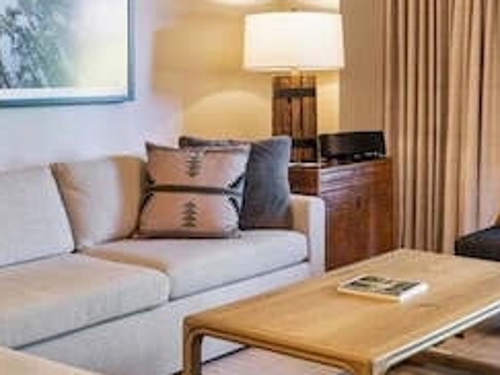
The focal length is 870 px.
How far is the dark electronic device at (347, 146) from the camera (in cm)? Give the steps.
Edge pixels: (317, 148), (386, 144)
Actual size ≈ 36.5 cm
Apparent size = √((386 - 317)² + (148 - 144)²) = 69 px
Distance from the camera = focal length · actual size / apparent size = 870 · 36.5 / 69 = 460.2 cm
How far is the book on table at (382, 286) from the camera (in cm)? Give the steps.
Edge pixels: (340, 282), (422, 293)
Actual size ≈ 26.4 cm
Apparent size = √((422 - 340)² + (293 - 282)²) = 83 px
Distance from the camera = focal length · actual size / apparent size = 870 · 26.4 / 83 = 276.7 cm
